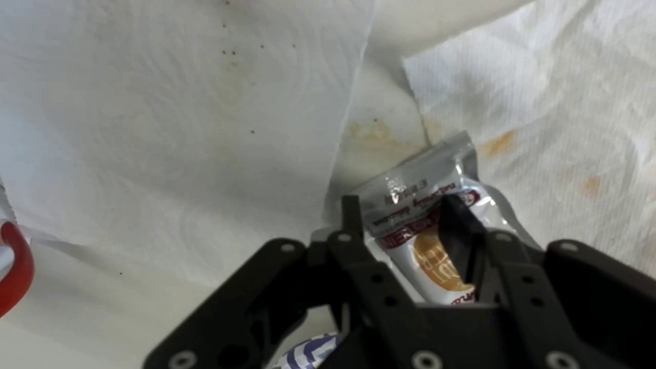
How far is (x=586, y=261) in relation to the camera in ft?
0.366

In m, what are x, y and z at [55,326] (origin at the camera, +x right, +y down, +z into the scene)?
(-0.227, 0.116, 0.311)

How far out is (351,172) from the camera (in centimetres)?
18.0

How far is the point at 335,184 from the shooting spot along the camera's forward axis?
18.5cm

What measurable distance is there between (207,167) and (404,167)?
10.1 centimetres

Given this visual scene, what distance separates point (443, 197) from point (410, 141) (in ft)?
0.095

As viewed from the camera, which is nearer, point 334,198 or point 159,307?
point 334,198

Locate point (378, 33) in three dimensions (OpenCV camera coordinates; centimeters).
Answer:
(1.9, -5.9, 14.6)

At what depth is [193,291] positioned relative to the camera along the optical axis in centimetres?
24.9

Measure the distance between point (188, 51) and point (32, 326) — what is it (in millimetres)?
304

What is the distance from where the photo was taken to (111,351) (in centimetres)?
31.2

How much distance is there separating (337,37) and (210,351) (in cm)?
12.1

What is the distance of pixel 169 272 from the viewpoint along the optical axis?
0.244 m

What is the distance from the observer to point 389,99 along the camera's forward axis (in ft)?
0.519

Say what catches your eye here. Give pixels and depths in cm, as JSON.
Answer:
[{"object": "packet", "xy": [435, 246], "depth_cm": 17.5}]

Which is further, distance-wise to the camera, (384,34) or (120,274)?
(120,274)

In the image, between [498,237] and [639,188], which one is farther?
[639,188]

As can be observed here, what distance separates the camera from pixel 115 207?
224mm
